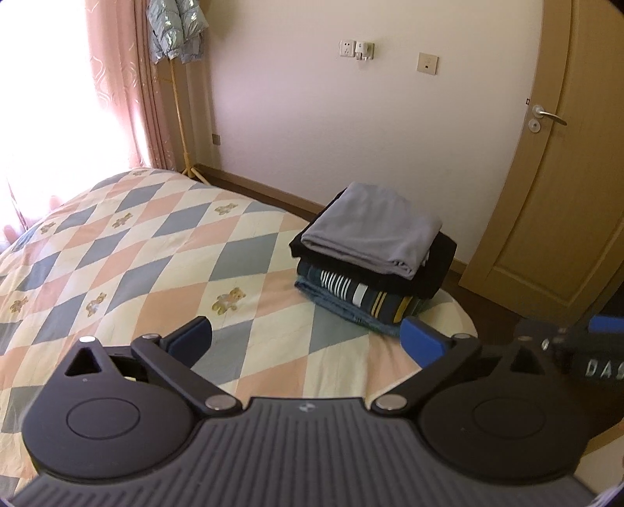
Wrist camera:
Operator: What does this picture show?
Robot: It shows a bedroom with a stack of folded clothes on a bed, seen from behind a dark gripper.
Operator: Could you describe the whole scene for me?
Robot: A bed with a patterned cover fills much of a bright room, and a pile of folded clothes sits near its edge. Behind it are a pale wall with switches and sockets, a door on the right, and a stand holding a shiny jacket beside the curtains. A dark gripper with blue pads reaches in from the bottom.
Operator: The point near column 113, row 78 is how far from the camera?
Robot: That's 48.2 inches.
Operator: Which one is less deep in the scene, the spot at column 185, row 72 or the spot at column 548, row 228?
Robot: Looks like the spot at column 548, row 228.
Operator: The coat stand near column 178, row 106 closer than the bed near column 129, row 250?
Robot: no
Operator: Tell me the distance from the camera to the grey folded garment near column 373, row 228.
Robot: Its depth is about 20.1 inches.
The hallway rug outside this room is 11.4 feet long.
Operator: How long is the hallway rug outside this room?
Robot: The hallway rug is 11.4 feet long.
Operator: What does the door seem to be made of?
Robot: The door seems to be made of wood.
